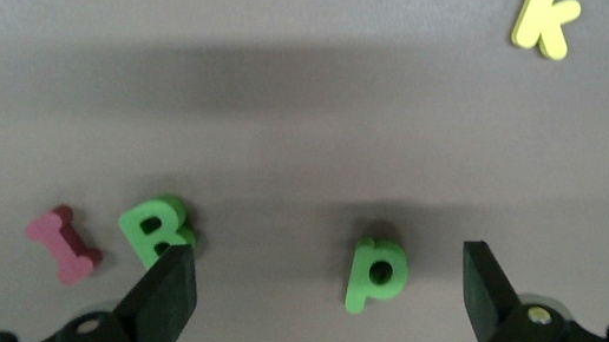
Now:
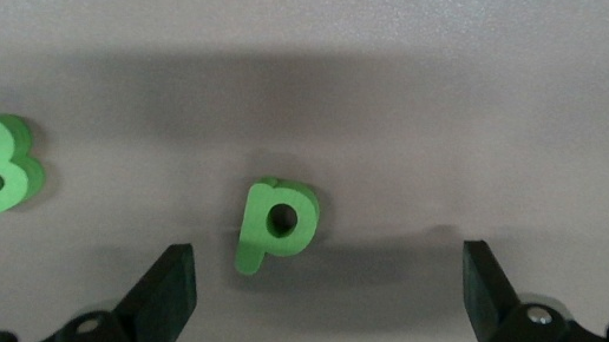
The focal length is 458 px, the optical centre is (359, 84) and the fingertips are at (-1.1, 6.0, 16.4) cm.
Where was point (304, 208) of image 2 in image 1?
[398, 262]
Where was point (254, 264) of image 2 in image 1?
[359, 305]
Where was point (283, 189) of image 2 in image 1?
[381, 249]
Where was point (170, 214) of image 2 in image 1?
[292, 267]
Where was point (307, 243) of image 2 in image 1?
[401, 288]
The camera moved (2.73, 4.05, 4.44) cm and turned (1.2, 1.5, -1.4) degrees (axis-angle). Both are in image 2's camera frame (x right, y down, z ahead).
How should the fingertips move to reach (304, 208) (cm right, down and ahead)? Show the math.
Same point in image 1: (398, 262)
Lens distortion: small
With the camera's turn undone = (398, 262) rotated by (-1.2, -1.5, 1.4) degrees = (382, 274)
Parallax in x = 382 - 304 = 78 px
Pixels from centre = 382 - 359 = 23 px
Depth = (focal length × move right - pixels from centre × move ahead) / parallax = (458 × 2.73 - 23 × 4.44) / 78 = (1250.34 - 102.12) / 78 = 1148.22 / 78 = 14.7 cm
Right of the camera = (x - centre x) × depth / focal length = (304 - 359) × 14.7 / 458 = -1.8 cm
Down from the camera = (y - centre y) × depth / focal length = (208 - 84) × 14.7 / 458 = 4.0 cm
Offset = (right, down, depth) - fingertips = (-1.8, 4.0, 14.7) - (-1.1, 6.0, 16.4) = (-0.7, -2.0, -1.7) cm
Is that point where the fingertips would close? no
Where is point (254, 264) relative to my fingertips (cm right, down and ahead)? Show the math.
Same point in image 1: (359, 305)
Lens distortion: small
With the camera's turn undone = (359, 305) rotated by (-1.2, -1.5, 1.4) degrees = (341, 317)
Parallax in x = 341 - 254 = 87 px
Pixels from centre = 341 - 359 = -18 px
Depth = (focal length × move right - pixels from centre × move ahead) / parallax = (458 × 2.73 - (-18) × 4.44) / 87 = (1250.34 - (-79.92)) / 87 = 1330.26 / 87 = 15.3 cm
Right of the camera = (x - centre x) × depth / focal length = (254 - 359) × 15.3 / 458 = -3.5 cm
Down from the camera = (y - centre y) × depth / focal length = (264 - 84) × 15.3 / 458 = 6.0 cm
Offset = (right, down, depth) - fingertips = (-3.5, 6.0, 15.3) - (-1.1, 6.0, 16.4) = (-2.4, 0.0, -1.1) cm
Is that point where the fingertips would close? maybe
